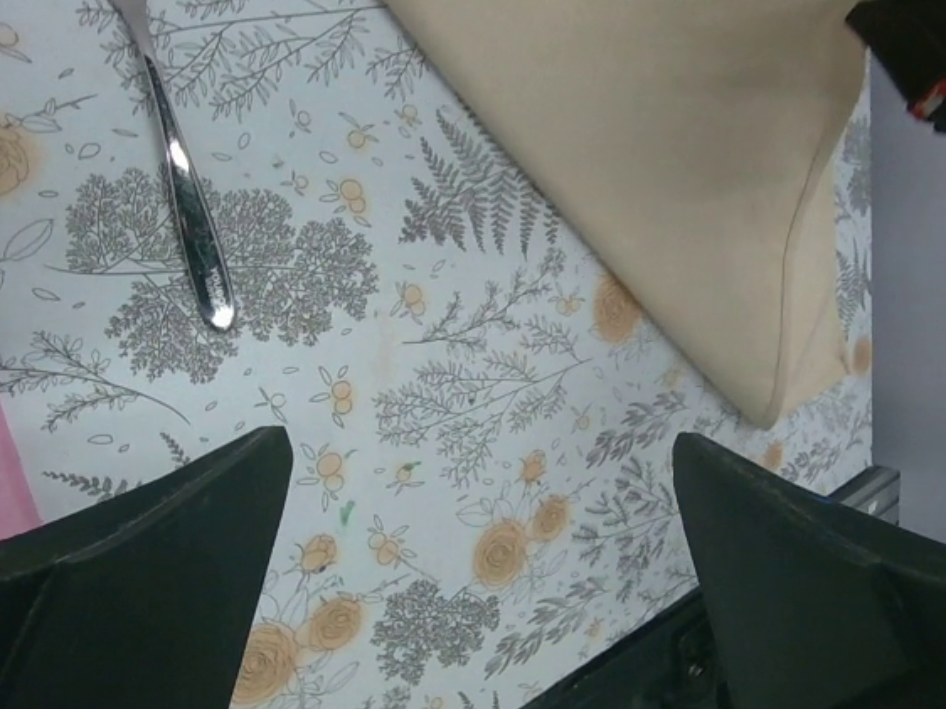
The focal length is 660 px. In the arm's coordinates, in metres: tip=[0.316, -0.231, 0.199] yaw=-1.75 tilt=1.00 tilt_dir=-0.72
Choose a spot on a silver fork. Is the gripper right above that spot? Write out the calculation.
Silver fork: at (216, 298)
Where the gripper would land: (227, 383)
Error right in the image ≈ -0.005 m
Error up in the image ≈ 0.037 m
Image right, in the arm's axes = (cos(yaw), sin(yaw)) = (cos(-1.75), sin(-1.75)) = (-0.178, -0.984)
Image up, in the arm's axes = (-sin(yaw), cos(yaw)) = (0.984, -0.178)
Move = error right · image right + error up · image up = -0.005 · (-0.178, -0.984) + 0.037 · (0.984, -0.178) = (0.037, -0.002) m
Target = tip + move = (0.316, -0.231) + (0.037, -0.002) = (0.353, -0.233) m
Length of the move = √(0.037² + (-0.002)²) = 0.037 m
Lined up (within 0.02 m)? 0.037 ≥ 0.02, so no
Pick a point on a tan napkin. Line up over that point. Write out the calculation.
Tan napkin: at (672, 93)
Where the gripper would land: (227, 383)
Error right in the image ≈ 0.280 m
Error up in the image ≈ 0.176 m
Image right, in the arm's axes = (cos(yaw), sin(yaw)) = (cos(-1.75), sin(-1.75)) = (-0.178, -0.984)
Image up, in the arm's axes = (-sin(yaw), cos(yaw)) = (0.984, -0.178)
Move = error right · image right + error up · image up = 0.280 · (-0.178, -0.984) + 0.176 · (0.984, -0.178) = (0.123, -0.307) m
Target = tip + move = (0.316, -0.231) + (0.123, -0.307) = (0.439, -0.538) m
Length of the move = √(0.123² + (-0.307)²) = 0.331 m
Lined up to begin with (within 0.02 m)? 0.331 ≥ 0.02, so no
